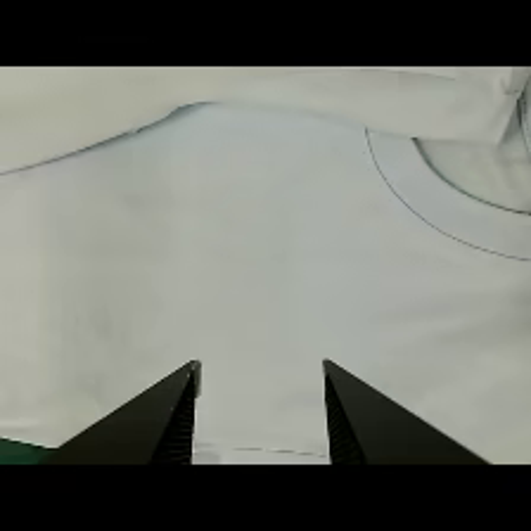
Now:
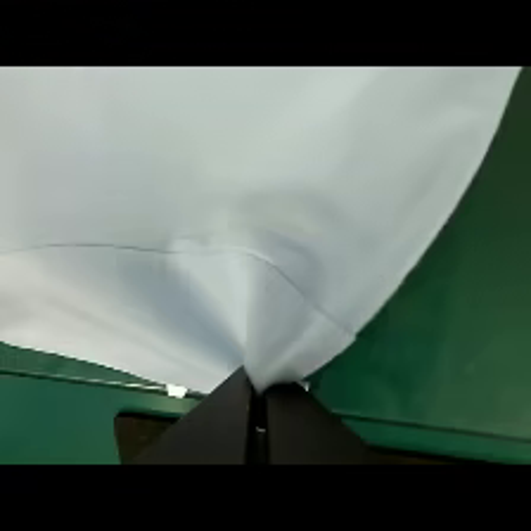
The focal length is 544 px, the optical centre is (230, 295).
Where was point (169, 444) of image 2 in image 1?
on the gripper
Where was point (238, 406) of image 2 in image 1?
on the gripper
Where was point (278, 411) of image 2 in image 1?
on the gripper
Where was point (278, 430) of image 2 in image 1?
on the gripper
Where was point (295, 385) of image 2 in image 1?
on the gripper
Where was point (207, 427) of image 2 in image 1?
on the gripper
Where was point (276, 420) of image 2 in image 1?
on the gripper
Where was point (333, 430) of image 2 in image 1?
on the gripper
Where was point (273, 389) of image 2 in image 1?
on the gripper
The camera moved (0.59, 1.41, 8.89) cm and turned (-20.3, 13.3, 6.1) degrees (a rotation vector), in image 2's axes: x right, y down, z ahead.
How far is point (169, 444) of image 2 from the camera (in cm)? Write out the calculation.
Same point in image 1: it moves with the camera, so can't triangulate
Depth ≈ 11.2 cm
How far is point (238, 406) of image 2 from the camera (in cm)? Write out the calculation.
Same point in image 1: it moves with the camera, so can't triangulate
Depth ≈ 13.1 cm
